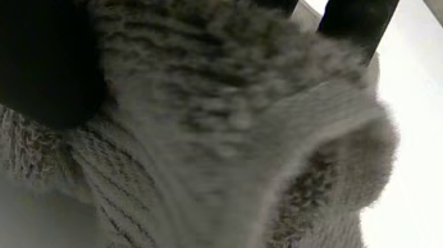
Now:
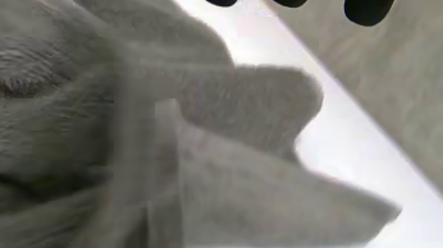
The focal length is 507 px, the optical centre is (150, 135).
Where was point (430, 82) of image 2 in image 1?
out of view
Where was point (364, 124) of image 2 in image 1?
[427, 19]
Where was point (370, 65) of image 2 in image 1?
out of view
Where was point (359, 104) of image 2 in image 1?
out of view
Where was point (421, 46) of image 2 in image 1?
out of view
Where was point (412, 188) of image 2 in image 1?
out of view
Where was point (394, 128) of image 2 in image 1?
out of view
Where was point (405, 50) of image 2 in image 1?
out of view
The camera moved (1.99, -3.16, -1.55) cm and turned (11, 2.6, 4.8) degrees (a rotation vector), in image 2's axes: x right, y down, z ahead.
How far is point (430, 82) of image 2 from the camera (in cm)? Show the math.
In image 1: out of view, so can't triangulate
Depth ≈ 60.8 cm
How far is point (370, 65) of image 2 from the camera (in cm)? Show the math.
In image 1: out of view, so can't triangulate
Depth ≈ 66.3 cm
